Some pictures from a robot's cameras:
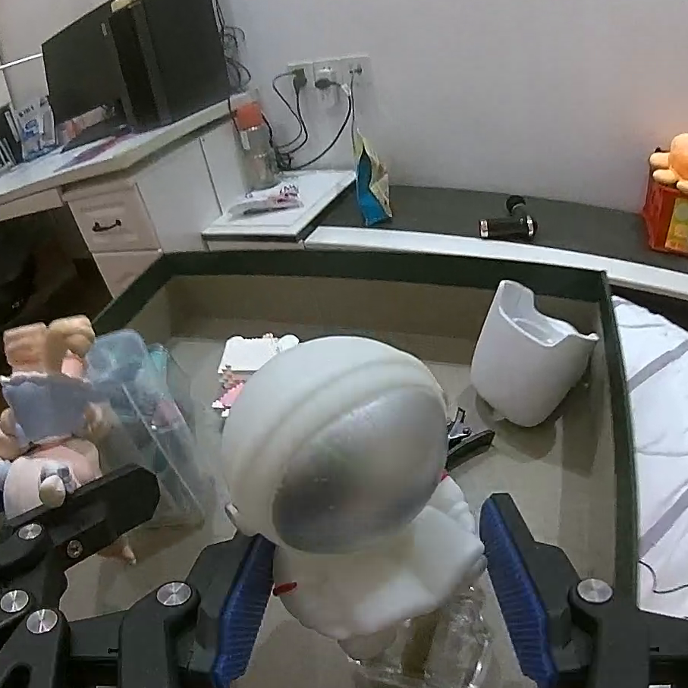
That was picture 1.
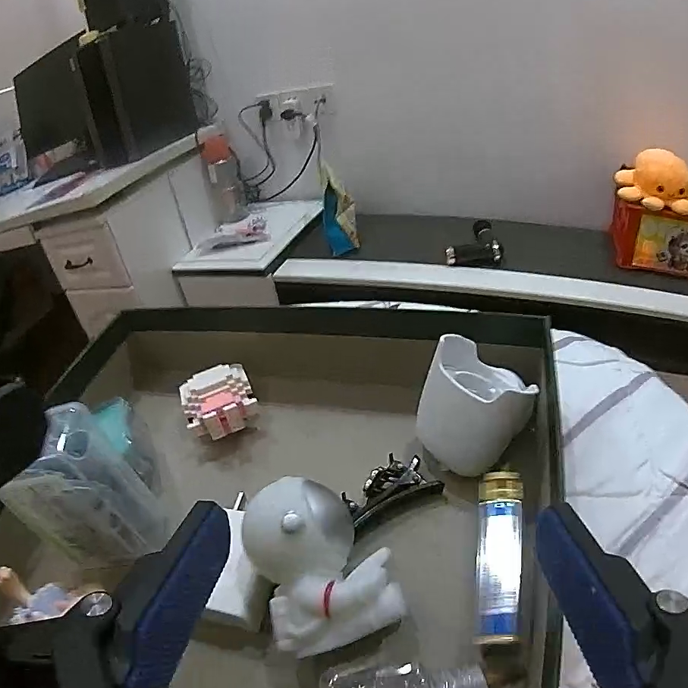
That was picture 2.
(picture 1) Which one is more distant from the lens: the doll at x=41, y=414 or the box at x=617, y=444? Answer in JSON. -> {"answer": "box"}
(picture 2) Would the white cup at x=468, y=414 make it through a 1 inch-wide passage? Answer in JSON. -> {"answer": false}
